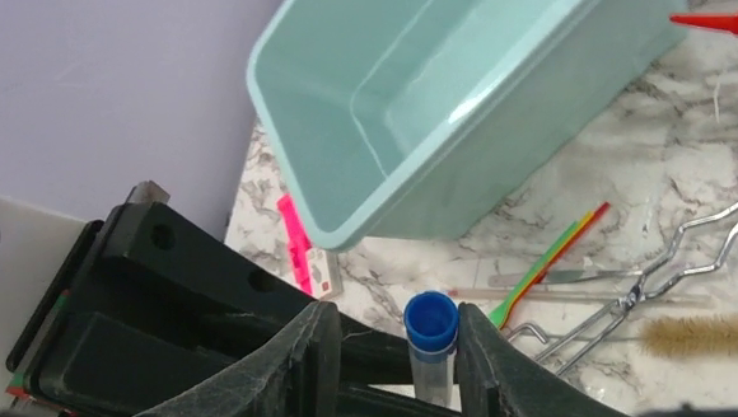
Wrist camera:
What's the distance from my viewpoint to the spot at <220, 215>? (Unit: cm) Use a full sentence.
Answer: In this image, the depth of the spot at <220, 215> is roughly 78.2 centimeters.
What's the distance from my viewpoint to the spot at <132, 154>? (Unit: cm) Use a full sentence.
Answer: In this image, the depth of the spot at <132, 154> is roughly 69.4 centimeters.
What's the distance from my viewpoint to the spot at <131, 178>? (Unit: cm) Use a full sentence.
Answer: In this image, the depth of the spot at <131, 178> is roughly 69.8 centimeters.
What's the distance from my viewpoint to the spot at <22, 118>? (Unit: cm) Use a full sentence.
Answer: In this image, the depth of the spot at <22, 118> is roughly 61.5 centimeters.
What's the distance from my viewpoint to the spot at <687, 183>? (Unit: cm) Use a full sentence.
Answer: In this image, the depth of the spot at <687, 183> is roughly 34.8 centimeters.
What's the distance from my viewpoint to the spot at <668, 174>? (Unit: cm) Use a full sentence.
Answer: In this image, the depth of the spot at <668, 174> is roughly 35.7 centimeters.
